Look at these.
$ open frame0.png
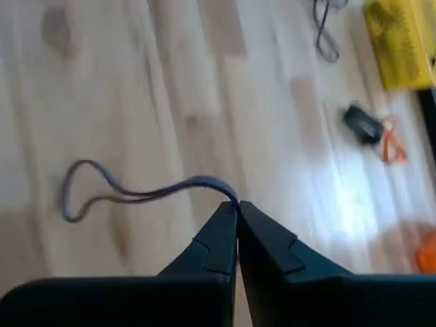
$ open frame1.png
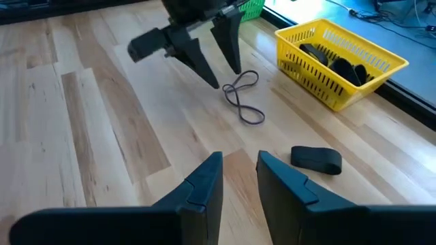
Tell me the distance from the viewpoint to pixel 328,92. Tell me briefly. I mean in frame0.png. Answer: Close to 12.6 inches.
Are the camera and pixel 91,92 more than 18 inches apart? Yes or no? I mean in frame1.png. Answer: No
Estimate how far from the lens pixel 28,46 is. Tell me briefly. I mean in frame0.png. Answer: Depth: 6.5 inches.
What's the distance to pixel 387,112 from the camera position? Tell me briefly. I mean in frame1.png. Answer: About 12.3 inches from the camera.
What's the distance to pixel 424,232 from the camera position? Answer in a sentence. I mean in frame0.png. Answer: Pixel 424,232 sits about 15.1 inches away.
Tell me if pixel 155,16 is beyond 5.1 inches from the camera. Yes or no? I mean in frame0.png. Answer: Yes
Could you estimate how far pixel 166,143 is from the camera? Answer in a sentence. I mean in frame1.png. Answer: That's 10.3 inches.
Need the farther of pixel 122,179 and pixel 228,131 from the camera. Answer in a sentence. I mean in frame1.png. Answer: That's pixel 228,131.
